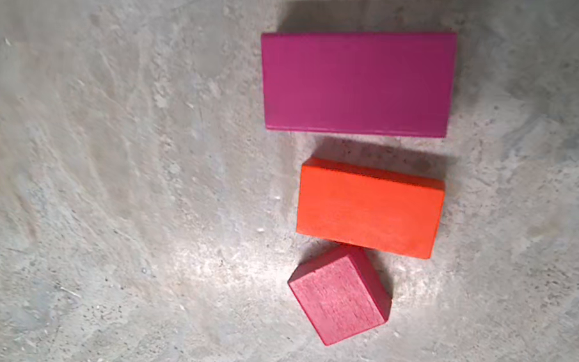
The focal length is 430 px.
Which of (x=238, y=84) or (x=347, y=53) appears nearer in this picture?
(x=347, y=53)

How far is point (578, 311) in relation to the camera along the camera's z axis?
0.495ft

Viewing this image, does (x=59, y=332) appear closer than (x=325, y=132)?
No

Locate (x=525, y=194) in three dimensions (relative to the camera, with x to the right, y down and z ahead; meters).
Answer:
(0.083, 0.005, 0.148)

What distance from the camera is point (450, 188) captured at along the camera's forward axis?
154 millimetres

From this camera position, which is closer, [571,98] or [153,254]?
[571,98]

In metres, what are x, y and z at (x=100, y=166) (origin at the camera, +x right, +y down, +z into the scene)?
(-0.079, -0.004, 0.190)

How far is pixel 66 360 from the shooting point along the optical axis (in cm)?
22.4

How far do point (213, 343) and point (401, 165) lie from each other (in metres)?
0.115

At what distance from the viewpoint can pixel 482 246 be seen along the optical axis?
0.510ft

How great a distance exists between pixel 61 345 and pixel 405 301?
17.8 cm

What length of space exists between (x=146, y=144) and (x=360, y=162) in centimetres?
8.7

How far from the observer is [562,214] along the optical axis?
146 mm

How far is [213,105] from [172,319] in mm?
95

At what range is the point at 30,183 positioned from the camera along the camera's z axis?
202mm

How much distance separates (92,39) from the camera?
6.99 inches

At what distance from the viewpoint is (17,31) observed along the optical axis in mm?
186

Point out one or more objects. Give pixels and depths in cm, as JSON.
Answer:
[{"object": "pink cube", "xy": [340, 294], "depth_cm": 16.2}, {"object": "orange-red block", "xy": [370, 206], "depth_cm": 15.1}]
